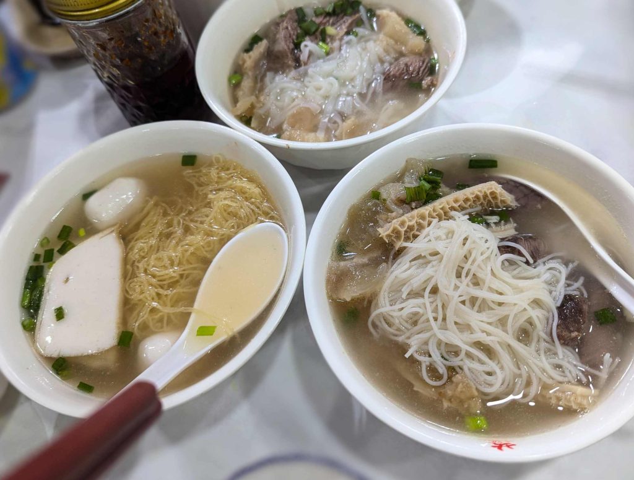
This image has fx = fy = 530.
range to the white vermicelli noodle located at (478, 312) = 26 centimetres.
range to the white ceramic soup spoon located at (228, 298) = 28 centimetres.
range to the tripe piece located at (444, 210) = 28 centimetres.
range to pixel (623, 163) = 34 centimetres.
